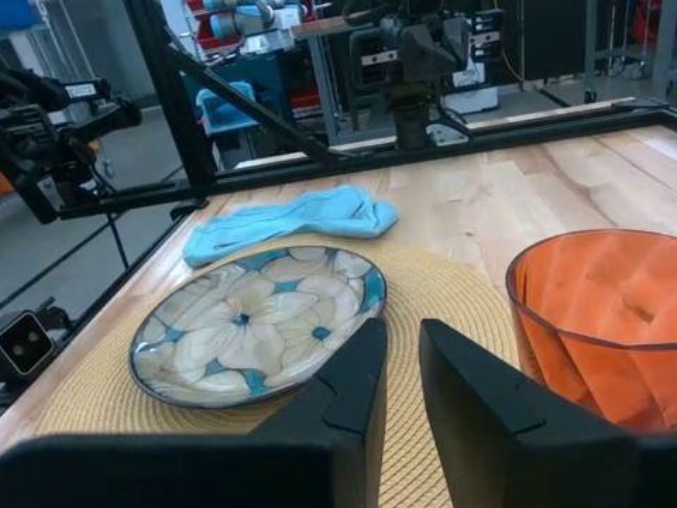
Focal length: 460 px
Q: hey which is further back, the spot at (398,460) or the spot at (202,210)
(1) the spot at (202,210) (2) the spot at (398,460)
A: (1)
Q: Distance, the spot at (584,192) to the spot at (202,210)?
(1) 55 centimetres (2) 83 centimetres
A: (1)
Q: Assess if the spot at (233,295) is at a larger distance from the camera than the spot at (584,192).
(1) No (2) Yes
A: (1)
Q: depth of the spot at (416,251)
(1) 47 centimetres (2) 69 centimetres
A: (1)
